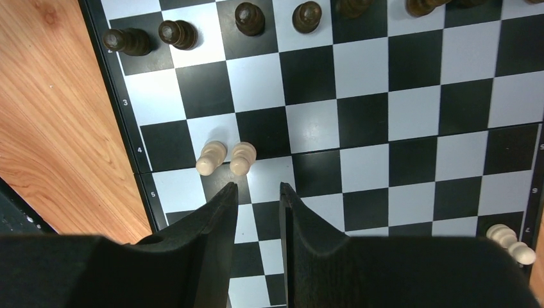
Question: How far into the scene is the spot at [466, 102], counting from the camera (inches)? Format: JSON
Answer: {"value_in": 6.6}

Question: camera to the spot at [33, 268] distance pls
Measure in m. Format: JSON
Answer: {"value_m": 0.031}

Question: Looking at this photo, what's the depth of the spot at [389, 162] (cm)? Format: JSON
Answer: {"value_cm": 18.2}

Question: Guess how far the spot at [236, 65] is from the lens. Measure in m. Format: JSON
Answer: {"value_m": 0.164}

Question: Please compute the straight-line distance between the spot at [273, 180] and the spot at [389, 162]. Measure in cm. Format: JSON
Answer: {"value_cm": 7.8}

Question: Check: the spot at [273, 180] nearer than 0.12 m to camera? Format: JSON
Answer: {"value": false}

